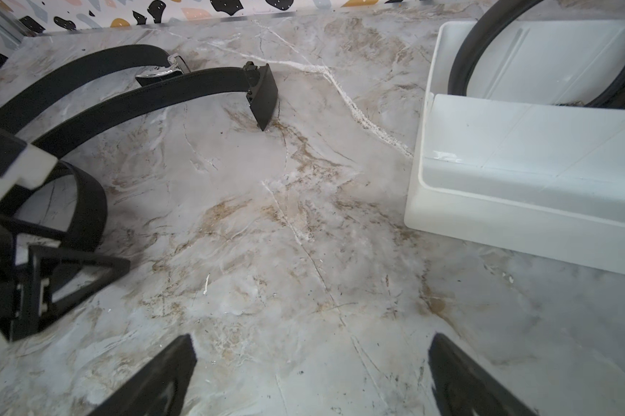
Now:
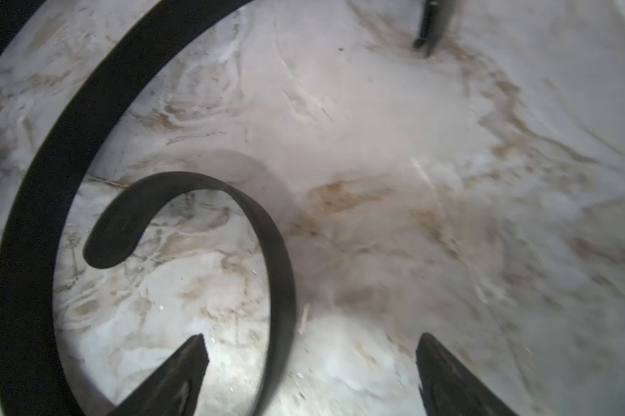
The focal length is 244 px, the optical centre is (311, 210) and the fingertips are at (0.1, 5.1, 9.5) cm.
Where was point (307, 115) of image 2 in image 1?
[204, 170]
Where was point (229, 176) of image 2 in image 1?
[157, 213]
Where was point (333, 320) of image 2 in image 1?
[223, 279]
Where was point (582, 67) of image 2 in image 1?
[332, 125]
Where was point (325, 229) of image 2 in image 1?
[216, 229]
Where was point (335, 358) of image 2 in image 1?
[225, 300]
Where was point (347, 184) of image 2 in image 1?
[227, 202]
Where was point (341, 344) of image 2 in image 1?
[228, 291]
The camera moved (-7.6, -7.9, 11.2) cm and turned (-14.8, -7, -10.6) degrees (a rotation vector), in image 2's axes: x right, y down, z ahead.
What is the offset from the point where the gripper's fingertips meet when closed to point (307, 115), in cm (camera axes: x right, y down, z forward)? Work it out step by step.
In image 1: (204, 170)
Lens distortion: small
Corrected for the turn = (204, 170) rotated by (14.8, 7, 10.6) degrees = (246, 87)
Shift in x = 246 - 307 = -61 px
Pixels from centre = 246 - 311 = -65 px
Depth = (focal length × move right - pixels from centre × move ahead) / shift = (244 × (-7.6) - (-65) × 11.2) / (-61) = (-1854.4 - (-728)) / (-61) = -1126.4 / (-61) = 18.5 cm
Right of the camera ≈ -0.3 cm
Down from the camera ≈ -6.7 cm
From the fingertips = (right, down, depth) - fingertips = (-0.3, -6.7, 18.5) - (0.1, 5.1, 9.5) = (-0.4, -11.8, 9.0) cm
Would closing now pinch that exact spot? no
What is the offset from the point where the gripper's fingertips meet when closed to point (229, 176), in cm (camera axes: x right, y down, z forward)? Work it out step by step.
In image 1: (157, 213)
Lens distortion: small
Corrected for the turn = (157, 213) rotated by (14.8, 7, 10.6) degrees = (198, 125)
Shift in y = 125 - 176 = -51 px
Pixels from centre = 125 - 210 = -85 px
Depth = (focal length × move down - pixels from centre × move ahead) / shift = (244 × (-7.9) - (-85) × 11.2) / (-51) = (-1927.6 - (-952)) / (-51) = -975.6 / (-51) = 19.1 cm
Right of the camera ≈ -6.4 cm
Down from the camera ≈ -2.5 cm
From the fingertips = (right, down, depth) - fingertips = (-6.4, -2.5, 19.1) - (0.1, 5.1, 9.5) = (-6.5, -7.6, 9.6) cm
Would closing now pinch that exact spot? no
